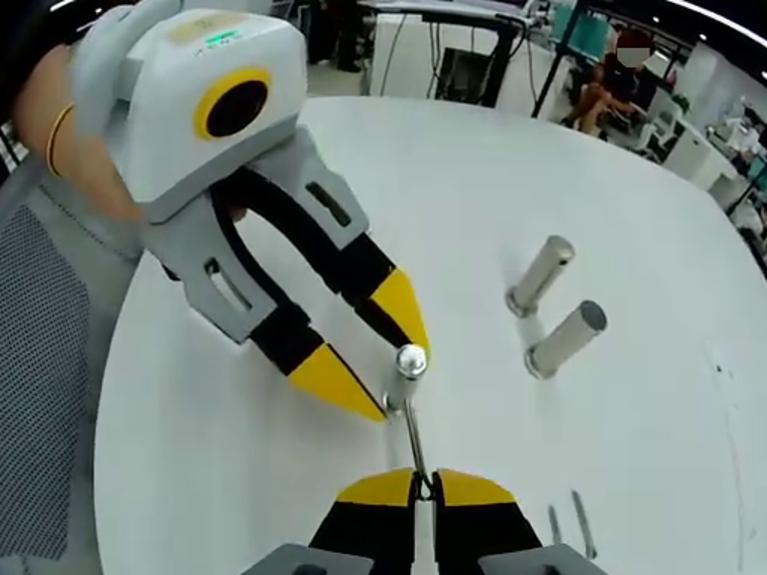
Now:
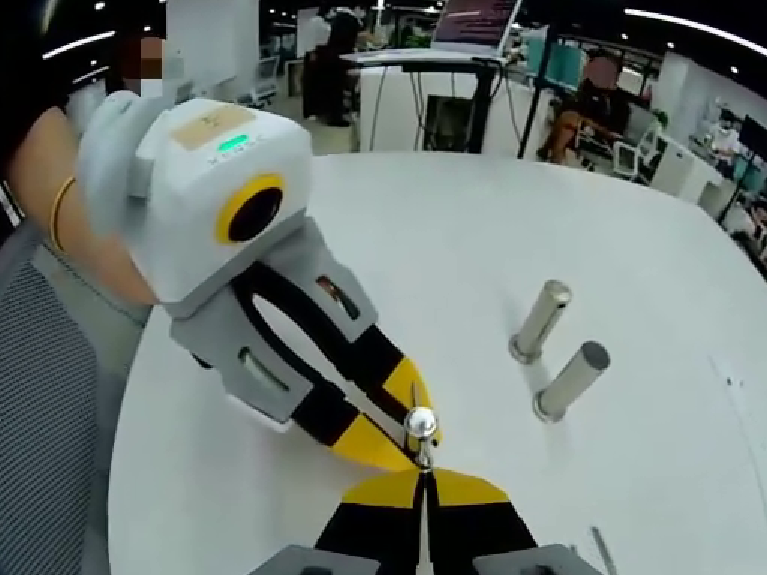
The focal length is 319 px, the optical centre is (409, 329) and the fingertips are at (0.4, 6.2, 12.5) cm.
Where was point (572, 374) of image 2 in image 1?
[567, 332]
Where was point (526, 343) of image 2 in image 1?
[523, 296]
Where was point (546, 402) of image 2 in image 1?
[538, 357]
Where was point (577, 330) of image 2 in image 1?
[575, 289]
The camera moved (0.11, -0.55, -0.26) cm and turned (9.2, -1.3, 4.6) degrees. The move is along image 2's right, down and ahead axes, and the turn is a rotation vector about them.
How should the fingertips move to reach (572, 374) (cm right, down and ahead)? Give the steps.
Same point in image 1: (567, 332)
Lens distortion: too large to triangulate
Depth ≈ 16.0 cm
Right of the camera ≈ 9.1 cm
Down from the camera ≈ 2.5 cm
From the fingertips = (right, down, depth) - fingertips = (9.1, 2.5, 16.0) - (0.4, 6.2, 12.5) = (8.7, -3.7, 3.5) cm
Between the fingers? no
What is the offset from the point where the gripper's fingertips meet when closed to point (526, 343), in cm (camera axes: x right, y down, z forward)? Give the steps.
Same point in image 1: (523, 296)
Lens distortion: small
Corrected for the turn = (523, 296) rotated by (-9.2, 1.3, -4.6) degrees = (530, 338)
Parallax in y = 338 - 343 = -5 px, too small to triangulate
Depth ≈ 21.2 cm
Right of the camera ≈ 8.2 cm
Down from the camera ≈ 1.0 cm
From the fingertips = (right, down, depth) - fingertips = (8.2, 1.0, 21.2) - (0.4, 6.2, 12.5) = (7.8, -5.2, 8.7) cm
Between the fingers? no
